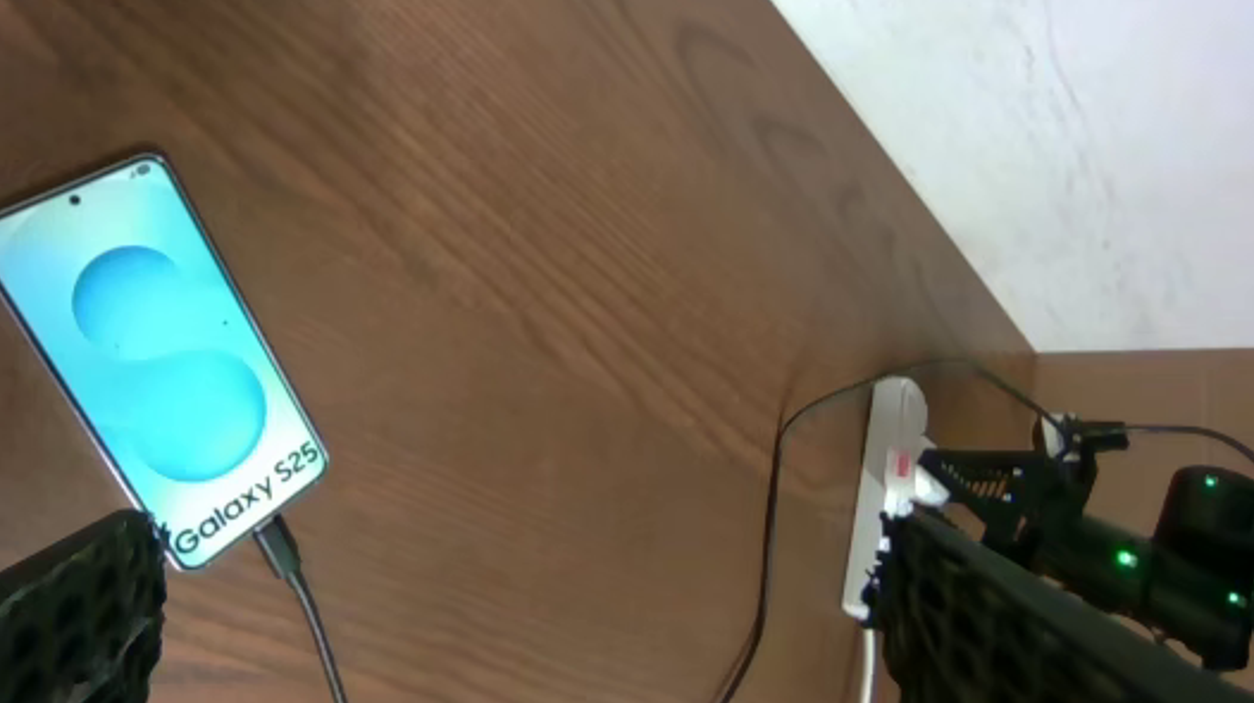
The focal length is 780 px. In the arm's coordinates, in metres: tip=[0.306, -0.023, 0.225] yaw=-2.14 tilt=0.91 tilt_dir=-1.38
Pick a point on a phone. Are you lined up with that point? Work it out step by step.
Phone: pixel (98, 258)
Where the gripper would land, going straight down: (54, 436)
Offset right in the picture ≈ 0.007 m
Offset up in the picture ≈ 0.061 m
Picture right, in the arm's axes = (cos(yaw), sin(yaw)) = (cos(-2.14), sin(-2.14)) = (-0.539, -0.842)
Picture up, in the arm's axes = (-sin(yaw), cos(yaw)) = (0.842, -0.539)
Move = offset right * picture right + offset up * picture up = 0.007 * (-0.539, -0.842) + 0.061 * (0.842, -0.539) = (0.048, -0.039) m
Goal = tip + move = (0.306, -0.023) + (0.048, -0.039) = (0.354, -0.062) m
Distance to move = sqrt(0.048^2 + (-0.039)^2) = 0.062 m
Lined up (within 0.02 m)? 0.062 >= 0.02, so no
